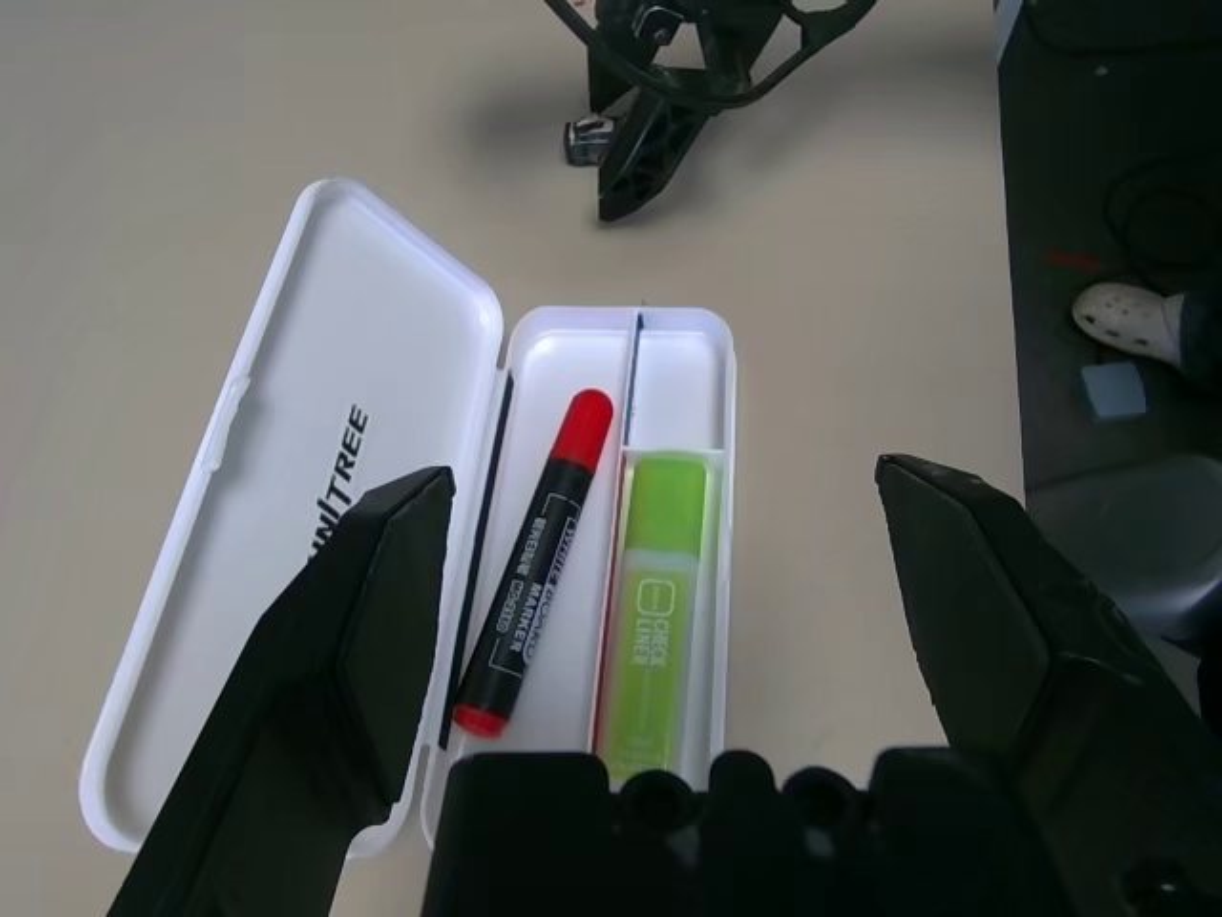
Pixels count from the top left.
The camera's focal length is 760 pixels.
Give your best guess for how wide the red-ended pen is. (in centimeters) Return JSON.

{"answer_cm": 1.7}

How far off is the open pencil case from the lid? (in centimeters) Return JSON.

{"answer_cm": 16.3}

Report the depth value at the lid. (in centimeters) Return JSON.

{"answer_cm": 21.3}

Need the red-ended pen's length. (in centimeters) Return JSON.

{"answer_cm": 12.5}

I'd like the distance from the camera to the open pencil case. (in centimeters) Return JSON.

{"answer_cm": 29.1}

